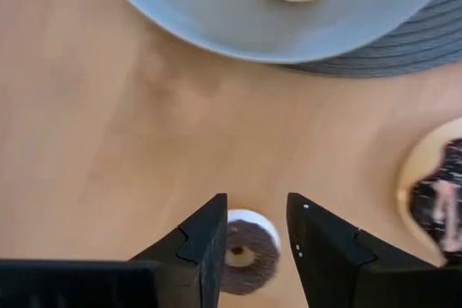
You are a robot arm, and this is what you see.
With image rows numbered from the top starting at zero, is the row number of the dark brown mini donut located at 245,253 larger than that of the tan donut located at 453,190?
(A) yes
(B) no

A

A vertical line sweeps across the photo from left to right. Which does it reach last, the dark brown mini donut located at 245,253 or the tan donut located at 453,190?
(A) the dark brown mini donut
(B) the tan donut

B

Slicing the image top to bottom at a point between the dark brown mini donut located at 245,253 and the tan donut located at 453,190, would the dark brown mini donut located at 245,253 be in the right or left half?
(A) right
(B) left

B

